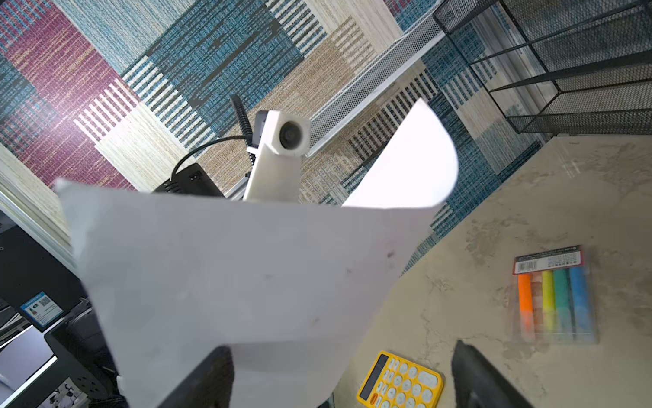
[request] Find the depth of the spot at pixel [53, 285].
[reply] The spot at pixel [53, 285] sits about 30.3 in away.
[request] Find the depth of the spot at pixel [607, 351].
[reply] The spot at pixel [607, 351] sits about 11.8 in away.
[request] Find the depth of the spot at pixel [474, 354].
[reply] The spot at pixel [474, 354] sits about 3.3 in away.
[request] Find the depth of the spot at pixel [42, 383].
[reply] The spot at pixel [42, 383] sits about 28.9 in away.
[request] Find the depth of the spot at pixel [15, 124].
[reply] The spot at pixel [15, 124] sits about 25.4 in away.
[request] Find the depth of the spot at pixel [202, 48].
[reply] The spot at pixel [202, 48] sits about 25.0 in away.
